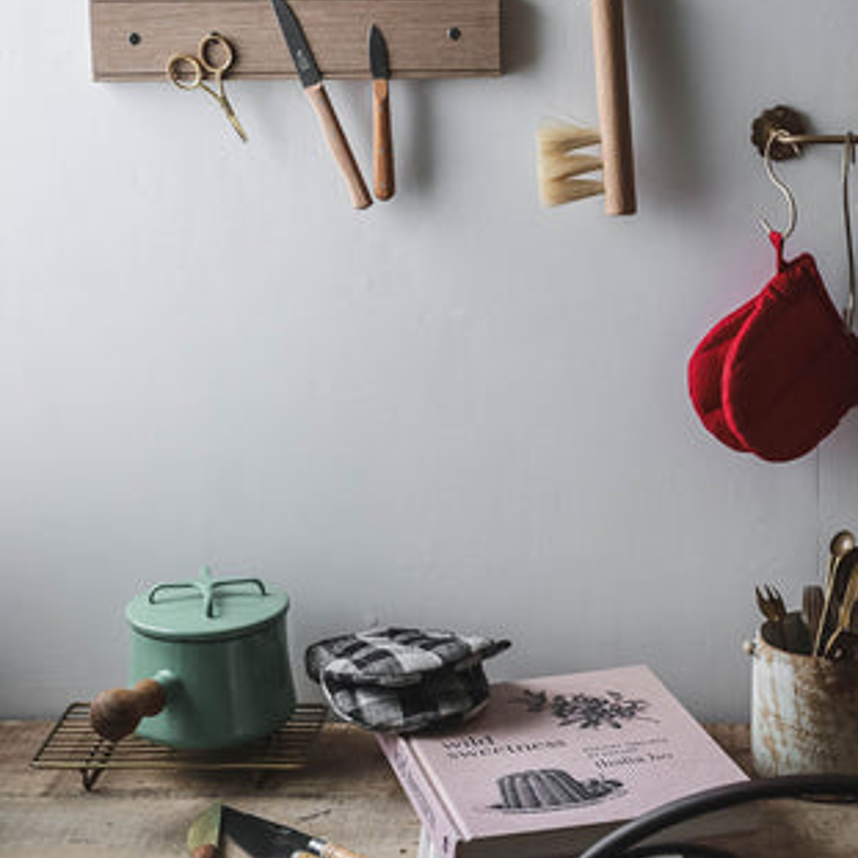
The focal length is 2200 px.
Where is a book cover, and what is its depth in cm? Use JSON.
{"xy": [558, 768], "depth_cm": 159.0}
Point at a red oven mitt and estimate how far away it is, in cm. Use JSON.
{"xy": [782, 368], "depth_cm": 169.9}
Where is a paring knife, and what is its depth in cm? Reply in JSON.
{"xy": [321, 100], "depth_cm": 173.3}
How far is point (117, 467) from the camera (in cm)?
180.9
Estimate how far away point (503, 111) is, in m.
1.763
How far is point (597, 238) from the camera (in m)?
1.769
